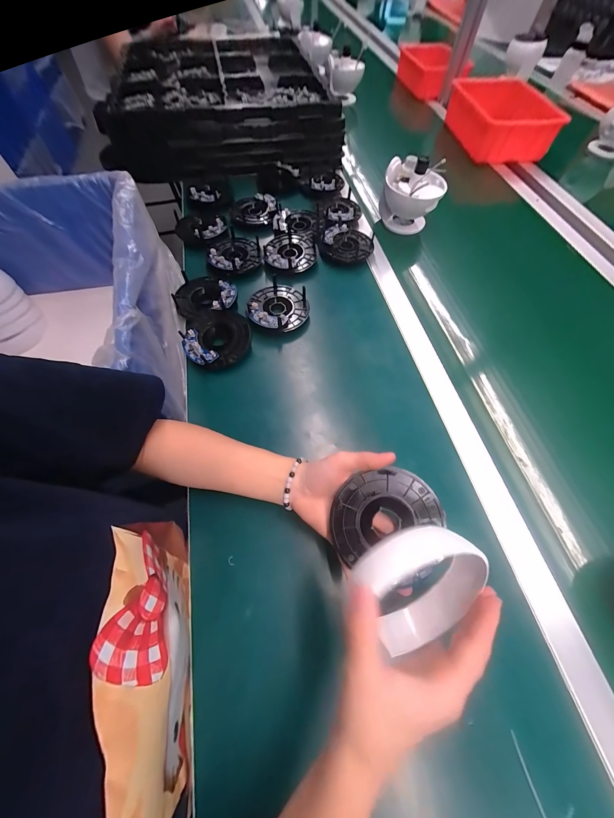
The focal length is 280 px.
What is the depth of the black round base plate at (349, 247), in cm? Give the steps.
Endpoints: (317, 244), (374, 244)
Real size: about 11.1 cm
Apparent size = 374 - 317 = 57 px
Depth = focal length * real size / apparent size = 280 * 11.1 / 57 = 54.5 cm
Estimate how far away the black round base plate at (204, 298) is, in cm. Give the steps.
Endpoints: (174, 302), (235, 287)
Real size: about 10.7 cm
Apparent size = sqrt((235 - 174)^2 + (302 - 287)^2) = 63 px
Depth = focal length * real size / apparent size = 280 * 10.7 / 63 = 47.6 cm
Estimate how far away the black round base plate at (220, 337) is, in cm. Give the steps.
Endpoints: (181, 341), (251, 341)
Real size: about 10.9 cm
Apparent size = 251 - 181 = 70 px
Depth = focal length * real size / apparent size = 280 * 10.9 / 70 = 43.6 cm
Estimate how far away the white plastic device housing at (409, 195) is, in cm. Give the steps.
Endpoints: (413, 154), (413, 235)
Real size: about 16.6 cm
Apparent size = 235 - 154 = 81 px
Depth = focal length * real size / apparent size = 280 * 16.6 / 81 = 57.4 cm
